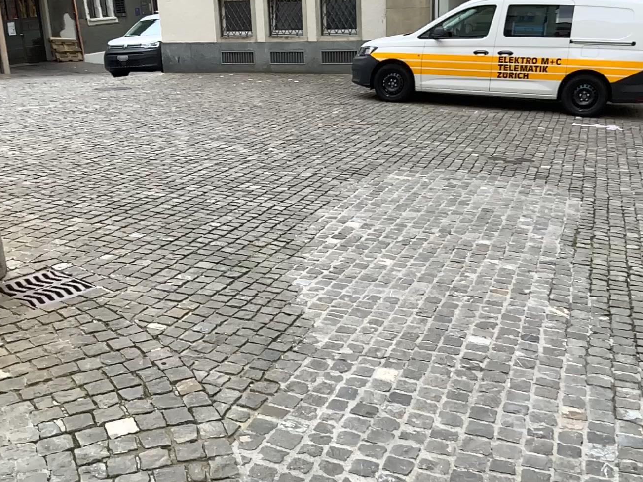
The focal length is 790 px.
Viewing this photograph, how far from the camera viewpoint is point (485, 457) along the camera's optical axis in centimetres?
289

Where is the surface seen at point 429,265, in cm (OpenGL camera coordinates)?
(68, -15, -500)

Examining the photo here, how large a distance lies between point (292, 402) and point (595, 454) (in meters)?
1.15

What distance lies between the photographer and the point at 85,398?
316cm

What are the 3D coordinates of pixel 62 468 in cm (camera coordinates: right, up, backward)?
(-88, -78, -269)

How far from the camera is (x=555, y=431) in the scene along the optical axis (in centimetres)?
308

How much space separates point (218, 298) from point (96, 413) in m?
1.30

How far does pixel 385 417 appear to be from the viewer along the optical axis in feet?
10.3

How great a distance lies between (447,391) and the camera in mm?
3373

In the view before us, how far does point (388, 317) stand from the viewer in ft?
13.6

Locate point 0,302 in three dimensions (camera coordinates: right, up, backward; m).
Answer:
(-1.70, -0.33, -4.13)

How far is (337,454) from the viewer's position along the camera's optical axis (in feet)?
9.35

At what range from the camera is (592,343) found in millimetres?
3965

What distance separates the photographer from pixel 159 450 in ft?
9.25
